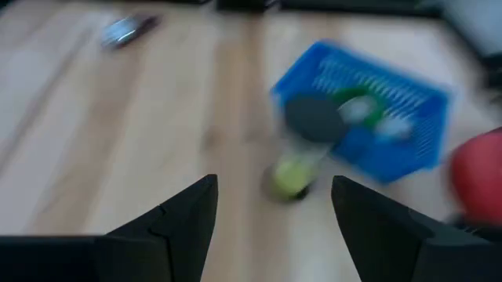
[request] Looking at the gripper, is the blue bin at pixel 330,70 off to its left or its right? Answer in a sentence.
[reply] Aligning the TCP with the blue bin at pixel 330,70 requires a shift to the right.
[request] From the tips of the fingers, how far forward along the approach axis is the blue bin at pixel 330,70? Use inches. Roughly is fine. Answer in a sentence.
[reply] Moving straight along its axis, the tool tip reaches the level of the blue bin at pixel 330,70 after 9in.
